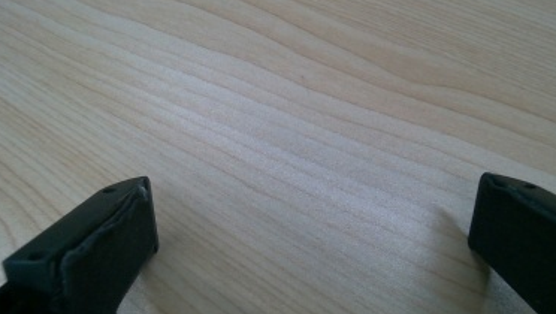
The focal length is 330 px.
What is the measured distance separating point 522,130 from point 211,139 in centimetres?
11.4

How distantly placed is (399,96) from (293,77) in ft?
0.136

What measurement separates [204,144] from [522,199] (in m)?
0.092

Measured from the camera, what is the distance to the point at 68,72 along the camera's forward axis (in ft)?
0.426

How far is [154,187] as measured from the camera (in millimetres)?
108

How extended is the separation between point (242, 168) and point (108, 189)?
44 mm

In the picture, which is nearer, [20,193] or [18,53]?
[20,193]

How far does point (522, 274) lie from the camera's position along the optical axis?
2.74 inches

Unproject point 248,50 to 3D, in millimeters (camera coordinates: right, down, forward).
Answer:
(-12, -44, 135)

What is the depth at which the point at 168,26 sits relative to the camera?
0.462ft

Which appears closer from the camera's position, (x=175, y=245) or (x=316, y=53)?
(x=175, y=245)

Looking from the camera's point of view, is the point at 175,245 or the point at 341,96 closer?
the point at 175,245

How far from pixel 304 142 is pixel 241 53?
1.90 inches

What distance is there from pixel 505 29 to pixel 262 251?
140mm

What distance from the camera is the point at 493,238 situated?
0.077 metres

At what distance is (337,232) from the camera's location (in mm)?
101

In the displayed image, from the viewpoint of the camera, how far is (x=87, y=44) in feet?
0.449

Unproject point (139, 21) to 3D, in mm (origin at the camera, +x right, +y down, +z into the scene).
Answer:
(-60, -59, 142)

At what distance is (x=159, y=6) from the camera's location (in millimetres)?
146

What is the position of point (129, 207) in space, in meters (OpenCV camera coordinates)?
(-0.033, 0.011, 0.072)

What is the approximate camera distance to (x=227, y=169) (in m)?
0.110
